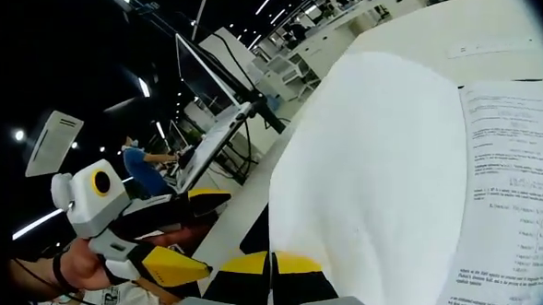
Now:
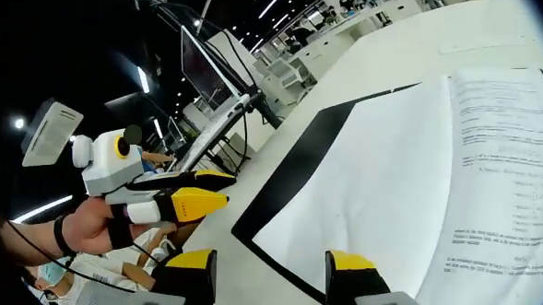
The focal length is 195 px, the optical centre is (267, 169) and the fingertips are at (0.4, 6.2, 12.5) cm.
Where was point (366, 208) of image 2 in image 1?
[378, 228]
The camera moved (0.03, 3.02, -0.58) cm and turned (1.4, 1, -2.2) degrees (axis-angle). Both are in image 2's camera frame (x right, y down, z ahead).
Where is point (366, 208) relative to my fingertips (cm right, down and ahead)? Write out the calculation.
In image 1: (378, 228)
Lens distortion: too large to triangulate
Depth ≈ 15.7 cm
Right of the camera ≈ 8.9 cm
Down from the camera ≈ 3.5 cm
From the fingertips = (right, down, depth) - fingertips = (8.9, 3.5, 15.7) - (0.4, 6.2, 12.5) = (8.5, -2.7, 3.2) cm
Between the fingers? no
